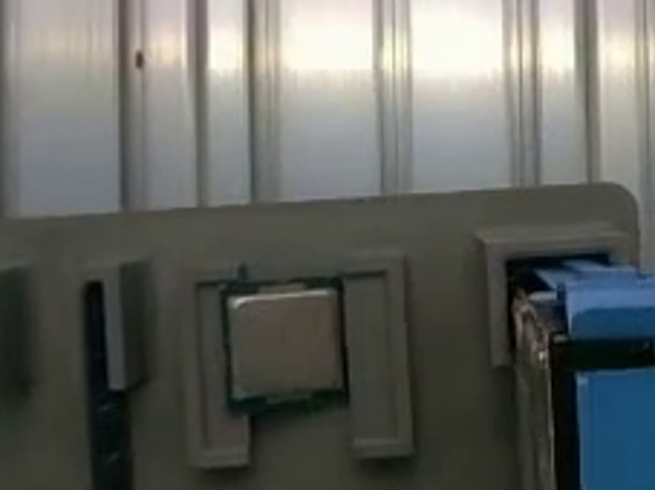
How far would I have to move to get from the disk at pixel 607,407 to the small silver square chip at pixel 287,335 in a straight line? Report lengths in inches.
~6.3 in
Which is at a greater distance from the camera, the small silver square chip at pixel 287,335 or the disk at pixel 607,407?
the small silver square chip
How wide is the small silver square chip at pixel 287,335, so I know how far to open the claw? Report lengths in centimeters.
~3.3 cm
